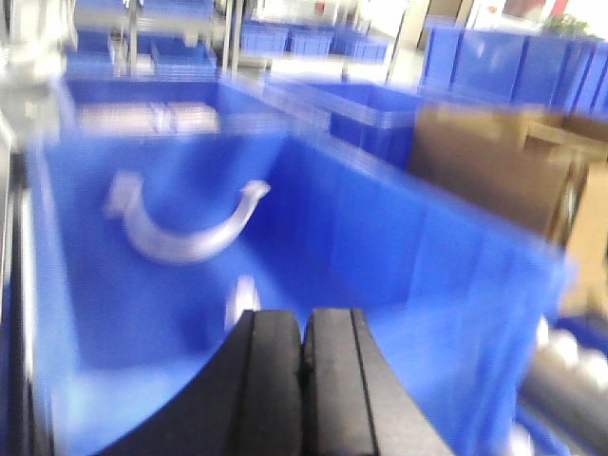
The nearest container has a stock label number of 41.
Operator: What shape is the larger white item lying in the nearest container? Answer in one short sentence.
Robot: It is curved like a U.
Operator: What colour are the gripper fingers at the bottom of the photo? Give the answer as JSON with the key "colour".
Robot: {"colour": "black"}
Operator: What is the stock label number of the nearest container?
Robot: It is 41.
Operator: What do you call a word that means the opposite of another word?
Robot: An antonym
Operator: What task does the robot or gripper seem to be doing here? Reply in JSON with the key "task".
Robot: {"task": "picking items out of a bin"}
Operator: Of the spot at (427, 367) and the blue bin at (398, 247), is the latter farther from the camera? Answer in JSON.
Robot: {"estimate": true}
